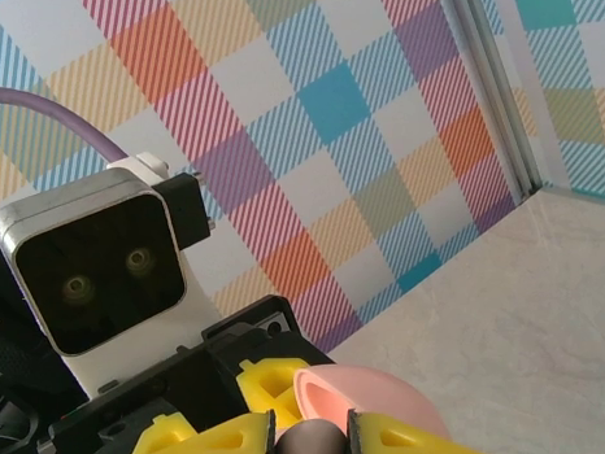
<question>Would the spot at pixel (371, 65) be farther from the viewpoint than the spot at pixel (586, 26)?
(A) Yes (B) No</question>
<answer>(A) Yes</answer>
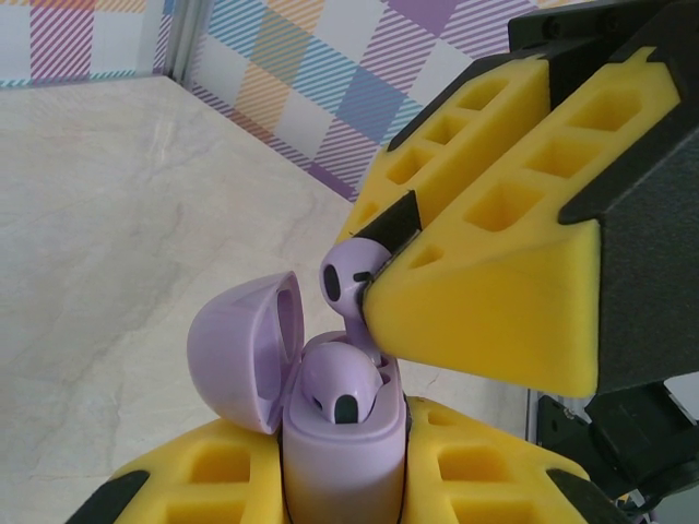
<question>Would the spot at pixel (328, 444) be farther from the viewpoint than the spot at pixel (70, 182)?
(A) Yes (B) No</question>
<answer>(B) No</answer>
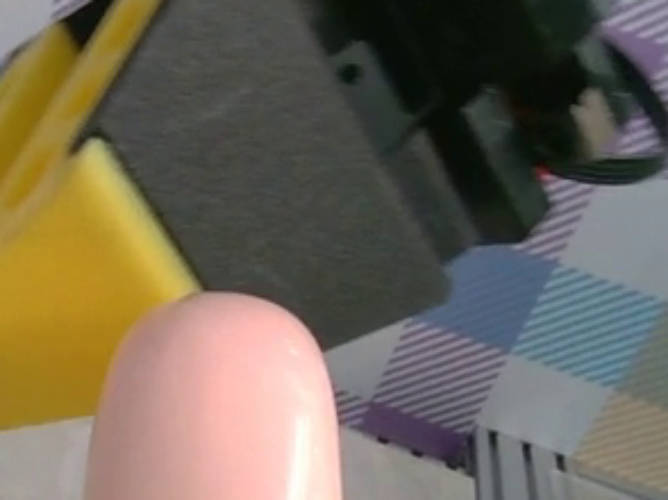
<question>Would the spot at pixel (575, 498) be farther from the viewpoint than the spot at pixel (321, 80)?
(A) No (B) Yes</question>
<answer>(B) Yes</answer>
